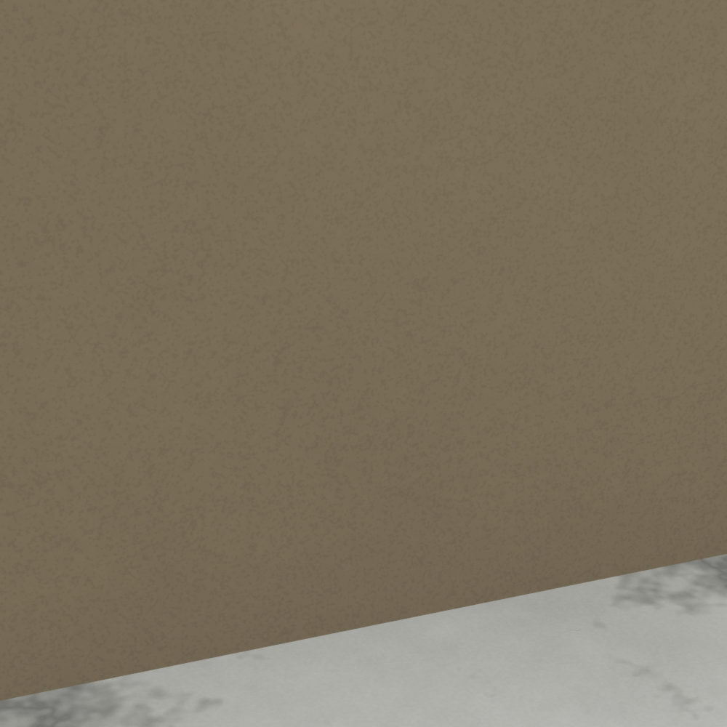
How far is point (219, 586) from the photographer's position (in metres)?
0.345

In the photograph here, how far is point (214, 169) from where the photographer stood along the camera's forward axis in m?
0.312

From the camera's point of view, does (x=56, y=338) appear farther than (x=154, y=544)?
No

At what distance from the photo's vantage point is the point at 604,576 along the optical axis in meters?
0.383

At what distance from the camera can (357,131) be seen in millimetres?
320

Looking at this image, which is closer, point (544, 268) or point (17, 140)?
point (17, 140)

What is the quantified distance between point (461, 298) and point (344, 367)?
0.028 m

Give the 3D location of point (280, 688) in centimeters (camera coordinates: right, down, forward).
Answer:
(-1.7, 6.7, 34.1)

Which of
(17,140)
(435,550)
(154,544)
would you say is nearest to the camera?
(17,140)

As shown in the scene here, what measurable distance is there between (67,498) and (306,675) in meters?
0.064

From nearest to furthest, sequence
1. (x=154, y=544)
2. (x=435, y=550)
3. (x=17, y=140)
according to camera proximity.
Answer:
(x=17, y=140), (x=154, y=544), (x=435, y=550)

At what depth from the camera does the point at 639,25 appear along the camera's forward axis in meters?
0.335

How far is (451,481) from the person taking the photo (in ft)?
1.174

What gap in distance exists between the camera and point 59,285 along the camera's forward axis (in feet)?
1.012

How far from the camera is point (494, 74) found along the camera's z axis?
326 mm

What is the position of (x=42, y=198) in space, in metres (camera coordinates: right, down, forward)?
(-0.059, -0.030, 0.301)

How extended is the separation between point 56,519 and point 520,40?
5.18 inches

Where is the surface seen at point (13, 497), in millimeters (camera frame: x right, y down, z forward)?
(-68, 26, 321)

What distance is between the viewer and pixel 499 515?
36.6 centimetres

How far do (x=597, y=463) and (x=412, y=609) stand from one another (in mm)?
53

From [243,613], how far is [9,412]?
0.070 metres

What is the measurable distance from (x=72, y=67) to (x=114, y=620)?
4.51 inches

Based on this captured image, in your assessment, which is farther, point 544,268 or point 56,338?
point 544,268
